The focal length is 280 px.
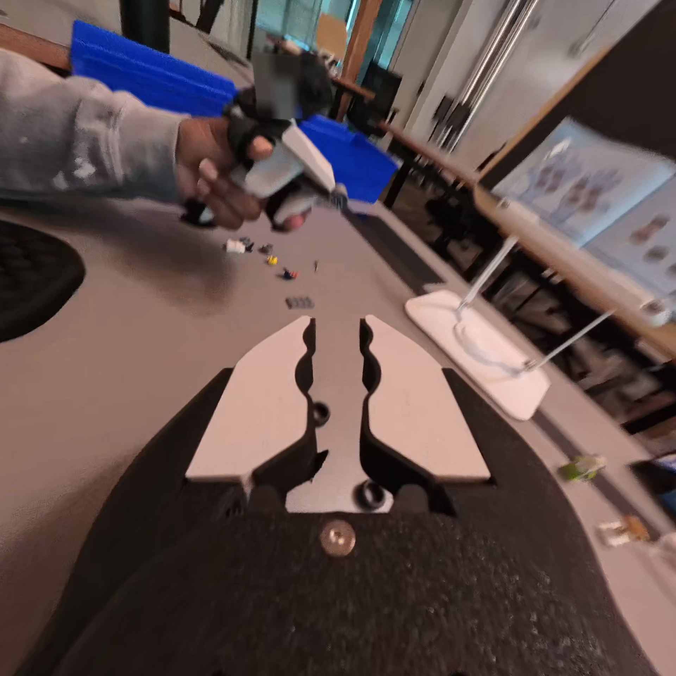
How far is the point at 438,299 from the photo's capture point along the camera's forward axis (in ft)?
1.618

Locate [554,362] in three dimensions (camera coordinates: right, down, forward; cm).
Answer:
(168.8, 18.8, 221.7)

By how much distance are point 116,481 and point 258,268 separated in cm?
26.2

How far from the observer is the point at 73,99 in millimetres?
232

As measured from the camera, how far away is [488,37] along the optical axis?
3.956m

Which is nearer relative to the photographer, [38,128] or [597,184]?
[38,128]

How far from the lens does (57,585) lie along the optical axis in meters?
0.132

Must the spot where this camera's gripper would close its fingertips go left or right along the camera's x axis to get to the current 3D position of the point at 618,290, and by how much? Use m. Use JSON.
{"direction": "right", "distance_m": 0.283}

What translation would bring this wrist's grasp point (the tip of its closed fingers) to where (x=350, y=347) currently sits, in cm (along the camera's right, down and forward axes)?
(1.4, 1.9, 18.2)

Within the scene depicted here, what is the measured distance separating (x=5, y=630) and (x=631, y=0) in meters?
5.577

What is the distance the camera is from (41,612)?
126 mm

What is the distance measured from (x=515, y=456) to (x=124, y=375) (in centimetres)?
24.5

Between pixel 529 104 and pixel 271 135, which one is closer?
pixel 271 135

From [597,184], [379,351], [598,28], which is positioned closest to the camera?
[379,351]

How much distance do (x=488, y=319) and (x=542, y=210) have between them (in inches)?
8.96

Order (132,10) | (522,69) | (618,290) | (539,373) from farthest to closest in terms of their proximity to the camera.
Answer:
(522,69) > (132,10) > (539,373) > (618,290)

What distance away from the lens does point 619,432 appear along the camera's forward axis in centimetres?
43.7

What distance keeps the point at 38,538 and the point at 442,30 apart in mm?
6269

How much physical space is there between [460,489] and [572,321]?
236.5 centimetres

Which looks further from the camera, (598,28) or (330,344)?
(598,28)

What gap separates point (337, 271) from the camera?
1.417 ft

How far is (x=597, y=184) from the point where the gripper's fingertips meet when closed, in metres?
0.373

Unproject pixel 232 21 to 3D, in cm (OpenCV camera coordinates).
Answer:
(-170.0, -508.3, 455.7)

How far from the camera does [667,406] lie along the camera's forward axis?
4.422 feet

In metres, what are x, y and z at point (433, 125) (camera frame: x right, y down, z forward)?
(1.546, -3.443, 4.603)

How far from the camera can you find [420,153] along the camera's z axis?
1832 mm

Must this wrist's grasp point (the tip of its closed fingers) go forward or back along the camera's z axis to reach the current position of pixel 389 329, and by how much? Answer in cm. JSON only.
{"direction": "back", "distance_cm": 2.8}
